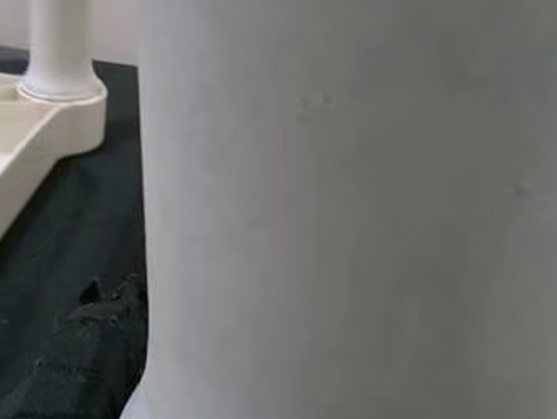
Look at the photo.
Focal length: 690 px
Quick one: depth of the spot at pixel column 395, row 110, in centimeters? Somewhere near 5.0 cm.
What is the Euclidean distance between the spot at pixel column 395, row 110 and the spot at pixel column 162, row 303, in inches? Straight line: 1.0 in.
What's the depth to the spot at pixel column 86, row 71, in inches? Close to 18.1 in.
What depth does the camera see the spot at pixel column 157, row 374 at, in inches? About 2.5 in.
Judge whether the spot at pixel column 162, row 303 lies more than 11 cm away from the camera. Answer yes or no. No
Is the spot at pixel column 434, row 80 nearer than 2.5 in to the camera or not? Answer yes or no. Yes
